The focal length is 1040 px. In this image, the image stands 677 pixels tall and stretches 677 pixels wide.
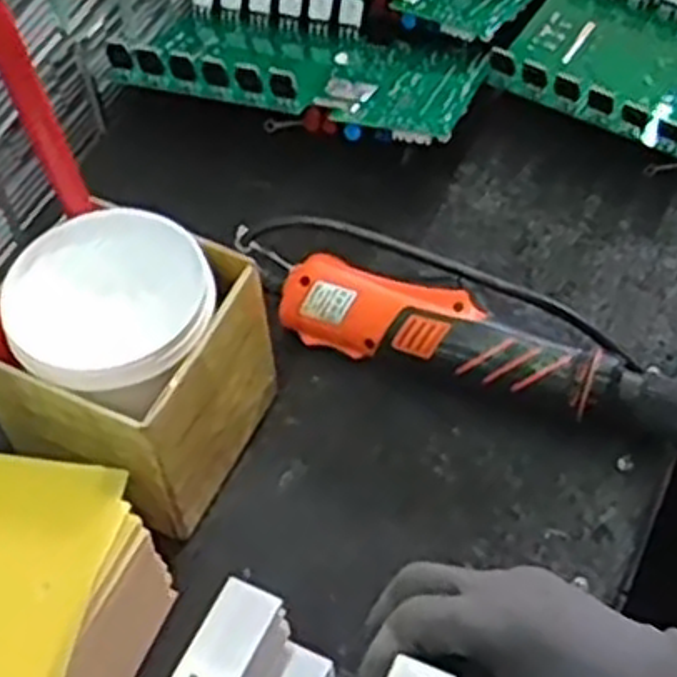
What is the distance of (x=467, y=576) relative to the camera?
452mm

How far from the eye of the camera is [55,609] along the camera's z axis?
418 mm

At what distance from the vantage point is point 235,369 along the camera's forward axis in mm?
510

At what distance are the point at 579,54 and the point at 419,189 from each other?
0.138m

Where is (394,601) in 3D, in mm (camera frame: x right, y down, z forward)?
(25, 114, 453)

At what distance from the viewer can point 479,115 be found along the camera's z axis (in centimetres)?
68.1

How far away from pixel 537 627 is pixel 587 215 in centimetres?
30.4

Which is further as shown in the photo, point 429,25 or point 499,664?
point 429,25

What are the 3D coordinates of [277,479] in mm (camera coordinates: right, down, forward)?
(-32, 74, 546)

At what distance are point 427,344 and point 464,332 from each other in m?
0.021

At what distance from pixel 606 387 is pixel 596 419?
0.019 m

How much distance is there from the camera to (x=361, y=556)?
1.713ft

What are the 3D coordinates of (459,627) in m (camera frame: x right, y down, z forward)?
(0.049, 0.117, 0.421)

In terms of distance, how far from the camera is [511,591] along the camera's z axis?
1.441ft

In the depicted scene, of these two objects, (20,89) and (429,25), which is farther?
(429,25)

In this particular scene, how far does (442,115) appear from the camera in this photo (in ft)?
2.048

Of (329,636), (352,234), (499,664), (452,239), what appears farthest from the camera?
(452,239)

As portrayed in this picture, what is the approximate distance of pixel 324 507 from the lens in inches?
21.16

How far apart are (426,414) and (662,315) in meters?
0.150

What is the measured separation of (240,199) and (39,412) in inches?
10.29

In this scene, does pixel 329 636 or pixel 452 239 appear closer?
pixel 329 636

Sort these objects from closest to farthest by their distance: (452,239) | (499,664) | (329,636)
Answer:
(499,664)
(329,636)
(452,239)

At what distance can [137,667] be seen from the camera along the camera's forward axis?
48.5 cm
